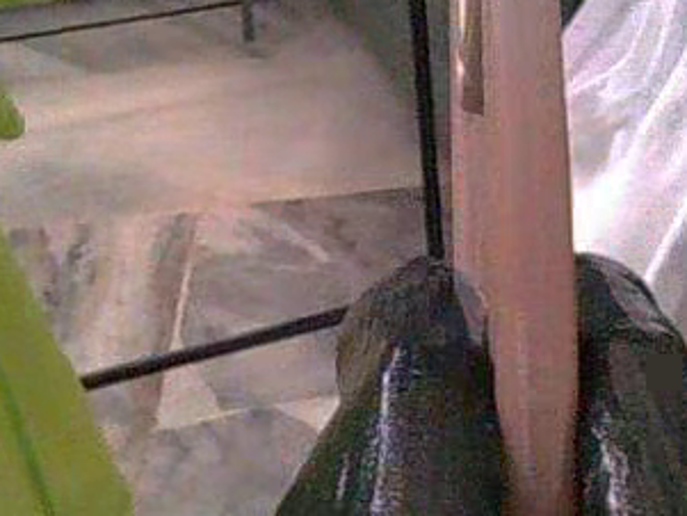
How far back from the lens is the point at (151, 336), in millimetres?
1021 mm from the camera.

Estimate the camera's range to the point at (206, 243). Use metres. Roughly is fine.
Looks like 1.11 m.

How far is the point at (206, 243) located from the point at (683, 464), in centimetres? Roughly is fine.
About 107 cm apart.

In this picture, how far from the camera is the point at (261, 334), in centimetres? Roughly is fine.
I'd say 99 cm.

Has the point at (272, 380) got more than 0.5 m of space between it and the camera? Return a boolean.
true

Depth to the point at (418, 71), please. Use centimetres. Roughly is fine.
Roughly 91 cm from the viewpoint.

